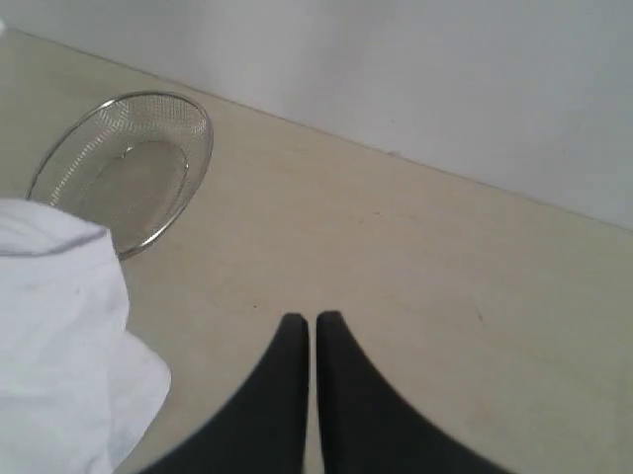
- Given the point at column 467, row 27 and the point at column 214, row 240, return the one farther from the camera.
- the point at column 214, row 240
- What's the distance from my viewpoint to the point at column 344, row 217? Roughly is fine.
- roughly 27 inches
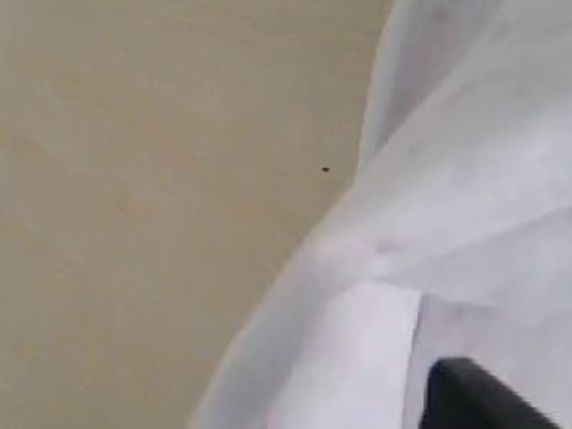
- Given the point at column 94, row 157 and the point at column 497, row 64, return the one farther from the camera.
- the point at column 94, row 157
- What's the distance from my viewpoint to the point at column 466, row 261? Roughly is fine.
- roughly 8 inches
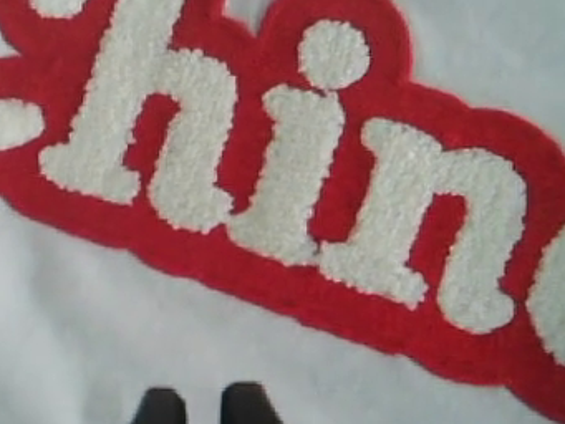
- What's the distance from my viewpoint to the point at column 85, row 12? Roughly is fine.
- roughly 8 inches
